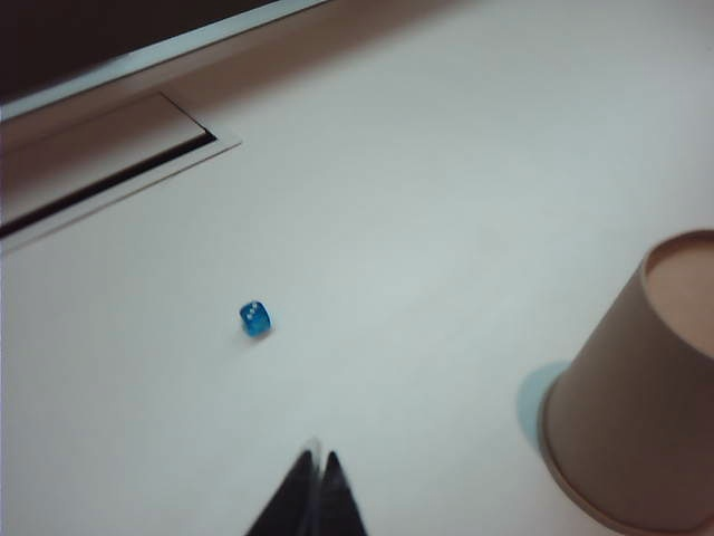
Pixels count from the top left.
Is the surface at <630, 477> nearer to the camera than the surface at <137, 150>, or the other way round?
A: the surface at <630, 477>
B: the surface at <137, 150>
A
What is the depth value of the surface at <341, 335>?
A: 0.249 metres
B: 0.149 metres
A
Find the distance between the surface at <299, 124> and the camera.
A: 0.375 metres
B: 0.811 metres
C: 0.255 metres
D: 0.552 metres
A
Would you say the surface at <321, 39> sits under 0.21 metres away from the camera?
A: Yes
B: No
B
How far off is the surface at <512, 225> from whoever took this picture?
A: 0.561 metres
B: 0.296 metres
B
